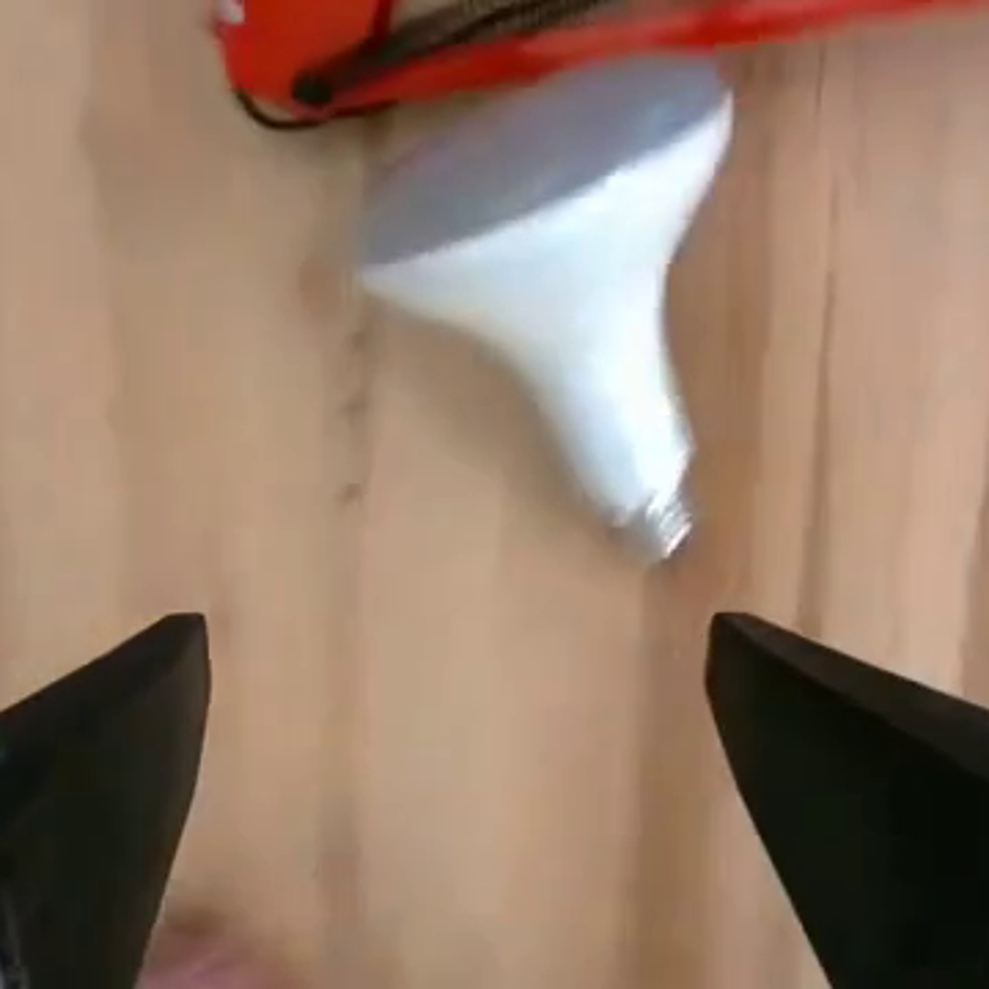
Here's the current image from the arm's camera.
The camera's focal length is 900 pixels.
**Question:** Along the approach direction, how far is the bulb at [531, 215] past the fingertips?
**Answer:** 3.2in

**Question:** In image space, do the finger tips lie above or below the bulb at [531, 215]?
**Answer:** below

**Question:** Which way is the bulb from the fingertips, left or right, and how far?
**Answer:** 0.7in right

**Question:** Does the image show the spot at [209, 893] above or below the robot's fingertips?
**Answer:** below

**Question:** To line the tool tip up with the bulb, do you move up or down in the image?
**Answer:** up

